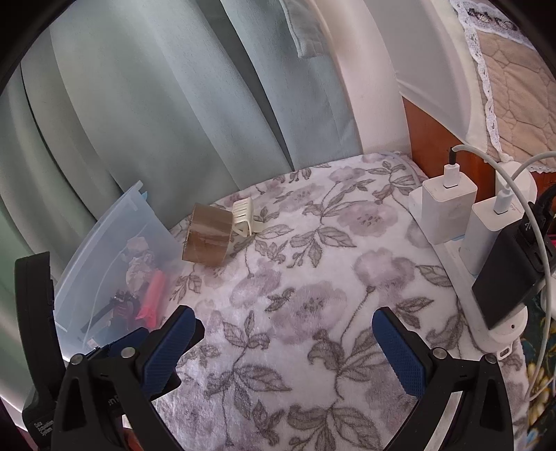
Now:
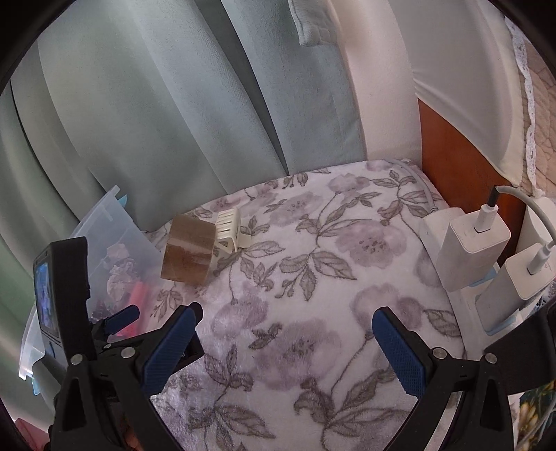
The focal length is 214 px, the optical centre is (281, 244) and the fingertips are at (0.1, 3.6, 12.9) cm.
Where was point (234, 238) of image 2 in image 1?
[249, 222]
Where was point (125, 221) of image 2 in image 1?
[146, 214]
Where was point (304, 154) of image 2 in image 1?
[307, 152]
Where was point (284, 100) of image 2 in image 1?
[287, 106]
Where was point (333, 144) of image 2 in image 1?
[331, 142]
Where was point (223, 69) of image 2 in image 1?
[235, 80]
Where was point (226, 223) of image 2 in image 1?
[241, 210]
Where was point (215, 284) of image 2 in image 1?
[233, 264]
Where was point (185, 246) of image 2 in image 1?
[205, 230]
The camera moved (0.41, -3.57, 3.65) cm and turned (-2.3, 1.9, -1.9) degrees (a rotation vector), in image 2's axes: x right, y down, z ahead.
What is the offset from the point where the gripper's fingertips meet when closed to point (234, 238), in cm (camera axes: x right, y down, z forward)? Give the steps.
Same point in image 1: (249, 222)
Lens distortion: small
Corrected for the turn = (249, 222) rotated by (2.3, -1.9, 1.9) degrees = (242, 212)
Disparity in y = 212 − 238 = -26 px
Pixels from centre = 212 − 244 = -32 px
Depth = (focal length × move down − pixels from centre × move ahead) ÷ disparity = (214 × (-3.57) − (-32) × 3.65) ÷ (-26) = (-763.98 − (-116.8)) ÷ (-26) = -647.18 ÷ (-26) = 24.9 cm
Right of the camera = (x − centre x) × depth ÷ focal length = (234 − 281) × 24.9 ÷ 214 = -5.5 cm
Down from the camera = (y − centre y) × depth ÷ focal length = (238 − 244) × 24.9 ÷ 214 = -0.7 cm
Offset = (right, down, depth) − fingertips = (-5.5, -0.7, 24.9) − (0.1, 3.6, 12.9) = (-5.6, -4.3, 12.0) cm
If I closed now, would that point be between the fingertips? no
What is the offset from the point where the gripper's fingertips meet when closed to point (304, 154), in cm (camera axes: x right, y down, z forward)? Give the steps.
Same point in image 1: (307, 152)
Lens distortion: too large to triangulate
Depth by eye ≈ 30.4 cm
Right of the camera ≈ 3.6 cm
Down from the camera ≈ -13.6 cm
Offset = (right, down, depth) − fingertips = (3.6, -13.6, 30.4) − (0.1, 3.6, 12.9) = (3.5, -17.2, 17.5) cm
If I closed now, would that point be between the fingertips? no
